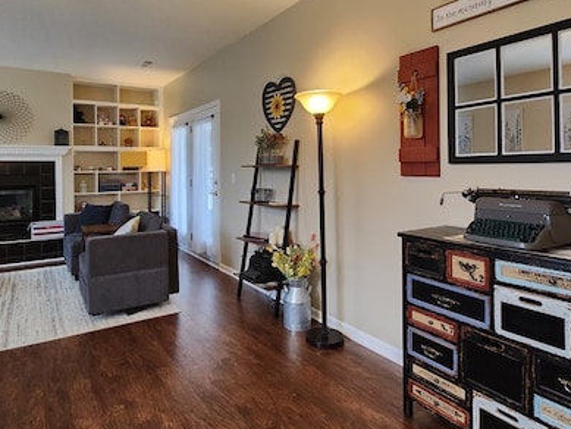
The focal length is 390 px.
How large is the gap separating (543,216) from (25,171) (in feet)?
20.6

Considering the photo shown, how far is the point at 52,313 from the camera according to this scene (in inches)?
141

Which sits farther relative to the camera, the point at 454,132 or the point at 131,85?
the point at 131,85

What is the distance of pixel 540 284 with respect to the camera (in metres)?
1.64

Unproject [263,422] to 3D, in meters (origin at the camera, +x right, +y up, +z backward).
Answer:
(-0.13, -1.06, -2.18)

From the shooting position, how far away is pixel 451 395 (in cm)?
202

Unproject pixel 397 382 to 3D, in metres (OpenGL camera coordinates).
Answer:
(0.67, -1.00, -2.58)

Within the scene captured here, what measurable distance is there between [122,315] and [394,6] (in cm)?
336

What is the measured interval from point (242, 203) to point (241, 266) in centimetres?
70

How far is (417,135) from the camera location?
2.46 meters

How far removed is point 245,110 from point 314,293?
7.00 ft

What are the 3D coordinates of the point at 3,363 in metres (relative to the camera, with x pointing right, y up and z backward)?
(-1.93, -1.00, -2.71)

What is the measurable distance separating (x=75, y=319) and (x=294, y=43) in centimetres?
317

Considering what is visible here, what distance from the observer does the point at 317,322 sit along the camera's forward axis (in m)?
3.49

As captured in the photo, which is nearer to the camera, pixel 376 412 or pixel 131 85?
pixel 376 412

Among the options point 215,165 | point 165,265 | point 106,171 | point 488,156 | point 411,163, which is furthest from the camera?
point 106,171

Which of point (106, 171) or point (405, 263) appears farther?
point (106, 171)

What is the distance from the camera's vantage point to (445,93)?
2341mm

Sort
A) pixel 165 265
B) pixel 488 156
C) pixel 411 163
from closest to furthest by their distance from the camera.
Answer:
pixel 488 156
pixel 411 163
pixel 165 265

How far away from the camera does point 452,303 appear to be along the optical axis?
1.96 metres

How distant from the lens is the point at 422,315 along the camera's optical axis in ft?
6.96

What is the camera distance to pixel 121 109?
667cm

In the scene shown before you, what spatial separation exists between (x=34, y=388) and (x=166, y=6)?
3.10 metres
